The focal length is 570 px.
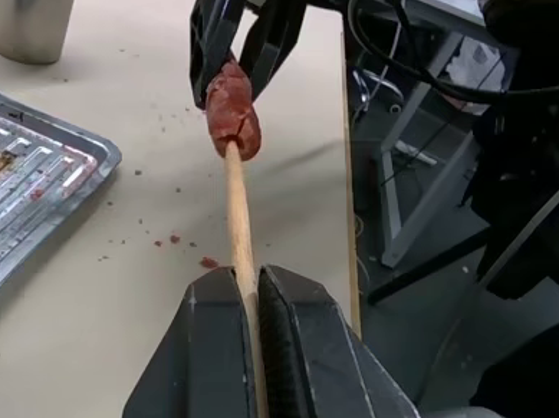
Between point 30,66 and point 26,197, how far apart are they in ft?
0.508

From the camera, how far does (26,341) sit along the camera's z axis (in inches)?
7.85

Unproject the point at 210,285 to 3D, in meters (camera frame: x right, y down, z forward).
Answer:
(-0.010, 0.011, 0.084)

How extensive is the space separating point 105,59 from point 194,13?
227 mm

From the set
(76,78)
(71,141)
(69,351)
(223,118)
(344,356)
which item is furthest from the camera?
(76,78)

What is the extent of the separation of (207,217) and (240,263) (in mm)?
200

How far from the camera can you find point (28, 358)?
193mm

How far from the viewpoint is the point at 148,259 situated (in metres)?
0.261

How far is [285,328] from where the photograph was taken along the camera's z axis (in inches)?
2.92

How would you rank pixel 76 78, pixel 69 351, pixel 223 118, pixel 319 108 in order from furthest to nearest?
pixel 319 108 → pixel 76 78 → pixel 69 351 → pixel 223 118

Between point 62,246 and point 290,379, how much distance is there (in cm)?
20.6

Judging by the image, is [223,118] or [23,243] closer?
[223,118]

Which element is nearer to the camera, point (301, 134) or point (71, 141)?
point (71, 141)

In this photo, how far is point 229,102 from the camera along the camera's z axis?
0.173 m

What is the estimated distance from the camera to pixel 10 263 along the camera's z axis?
216 mm

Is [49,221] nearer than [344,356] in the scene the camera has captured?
No

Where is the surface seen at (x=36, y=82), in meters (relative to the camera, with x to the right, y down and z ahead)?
(-0.157, -0.082, 0.359)

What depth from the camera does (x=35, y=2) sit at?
35.3 centimetres

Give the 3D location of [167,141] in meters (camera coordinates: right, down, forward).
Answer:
(-0.070, -0.042, 0.353)

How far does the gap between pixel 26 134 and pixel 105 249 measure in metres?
0.093

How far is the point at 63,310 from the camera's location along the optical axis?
0.218 m

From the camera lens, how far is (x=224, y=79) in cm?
19.0

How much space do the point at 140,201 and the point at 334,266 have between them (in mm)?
108
